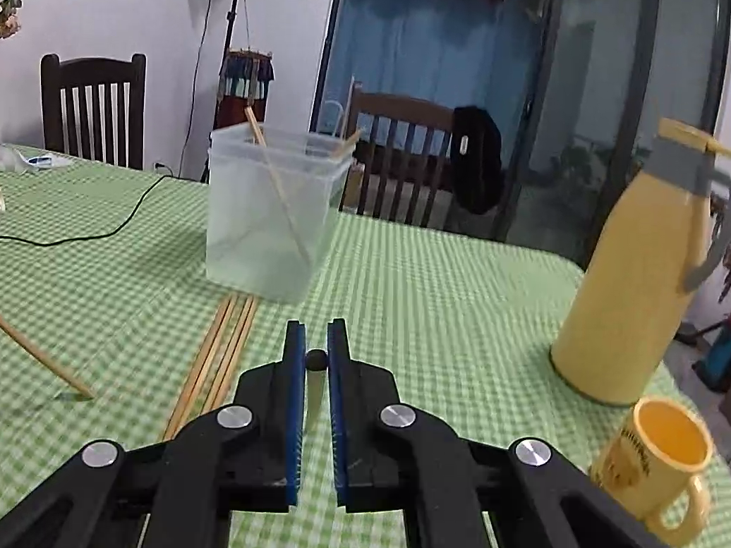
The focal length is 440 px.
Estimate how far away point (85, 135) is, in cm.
101.4
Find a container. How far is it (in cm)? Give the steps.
Pixel: (274, 197)
Endpoints: (209, 204), (333, 222)
Size in pixels = sqrt((333 - 209)^2 + (222 - 204)^2) = 125 px
Real size: about 14.0 cm
Distance = focal length * real size / size in pixels = 440 * 14.0 / 125 = 49.3 cm
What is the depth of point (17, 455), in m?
0.221
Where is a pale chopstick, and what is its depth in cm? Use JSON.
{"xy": [192, 386], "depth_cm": 34.0}
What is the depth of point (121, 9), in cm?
125.5
